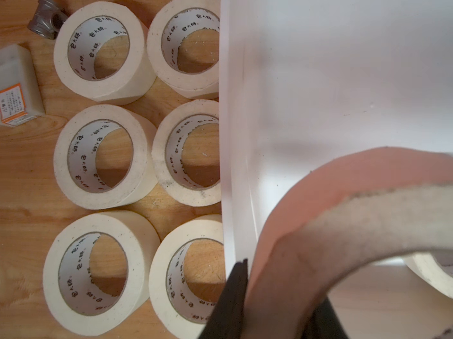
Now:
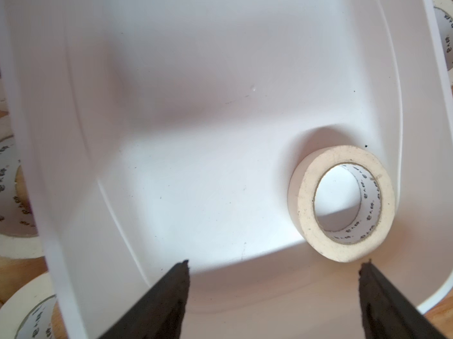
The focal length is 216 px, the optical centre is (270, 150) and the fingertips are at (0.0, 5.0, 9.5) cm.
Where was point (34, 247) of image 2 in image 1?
[193, 197]
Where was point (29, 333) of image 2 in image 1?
[175, 263]
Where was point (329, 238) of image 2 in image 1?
[440, 268]
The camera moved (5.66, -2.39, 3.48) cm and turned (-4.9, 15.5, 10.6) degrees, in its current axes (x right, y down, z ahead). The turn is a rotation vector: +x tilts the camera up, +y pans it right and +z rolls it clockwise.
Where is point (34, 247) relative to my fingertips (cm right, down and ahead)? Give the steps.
Same point in image 1: (193, 197)
Lens distortion: small
Corrected for the turn = (193, 197) rotated by (4.9, -15.5, -10.6) degrees = (131, 204)
Disparity in x = 131 - 34 = 97 px
Pixels from centre = 131 - 270 = -139 px
Depth = (focal length * move right - pixels from centre * move ahead) / disparity = (216 * 5.66 - (-139) * 3.48) / 97 = (1222.56 - (-483.72)) / 97 = 1706.28 / 97 = 17.6 cm
Right of the camera ~ -19.3 cm
Down from the camera ~ 7.3 cm
From the fingertips = (right, down, depth) - fingertips = (-19.3, 7.3, 17.6) - (0.0, 5.0, 9.5) = (-19.3, 2.3, 8.1) cm
Would closing now pinch that exact spot? no
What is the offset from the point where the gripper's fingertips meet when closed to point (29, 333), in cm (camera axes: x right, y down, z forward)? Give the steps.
Same point in image 1: (175, 263)
Lens distortion: small
Corrected for the turn = (175, 263) rotated by (4.9, -15.5, -10.6) degrees = (126, 279)
Disparity in x = 126 - 29 = 97 px
Pixels from centre = 126 - 270 = -144 px
Depth = (focal length * move right - pixels from centre * move ahead) / disparity = (216 * 5.66 - (-144) * 3.48) / 97 = (1222.56 - (-501.12)) / 97 = 1723.68 / 97 = 17.8 cm
Right of the camera ~ -19.9 cm
Down from the camera ~ 14.2 cm
From the fingertips = (right, down, depth) - fingertips = (-19.9, 14.2, 17.8) - (0.0, 5.0, 9.5) = (-19.9, 9.2, 8.3) cm
Would closing now pinch that exact spot? no
